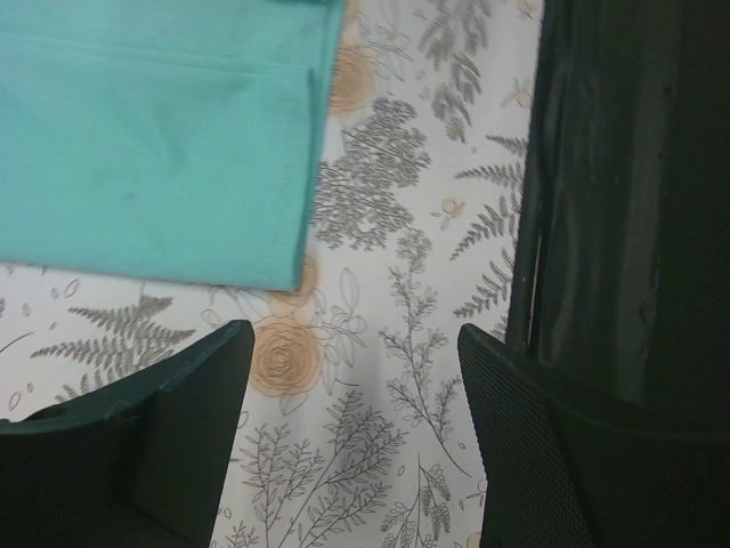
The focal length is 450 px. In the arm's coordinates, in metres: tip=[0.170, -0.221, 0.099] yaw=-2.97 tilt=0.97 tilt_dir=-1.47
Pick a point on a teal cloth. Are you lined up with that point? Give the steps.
Teal cloth: at (163, 120)
Where the gripper would land if lowered straight down: (336, 326)
Gap right in the image ~ -0.089 m
Gap up in the image ~ 0.103 m
Image right, in the arm's axes = (cos(yaw), sin(yaw)) = (cos(-2.97), sin(-2.97)) = (-0.985, -0.171)
Image up, in the arm's axes = (-sin(yaw), cos(yaw)) = (0.171, -0.985)
Move = gap right * image right + gap up * image up = -0.089 * (-0.985, -0.171) + 0.103 * (0.171, -0.985) = (0.105, -0.086) m
Target = tip + move = (0.170, -0.221) + (0.105, -0.086) = (0.275, -0.307) m
Length of the move = sqrt(0.105**2 + (-0.086)**2) = 0.136 m
Lined up (within 0.02 m)? 0.136 >= 0.02, so no
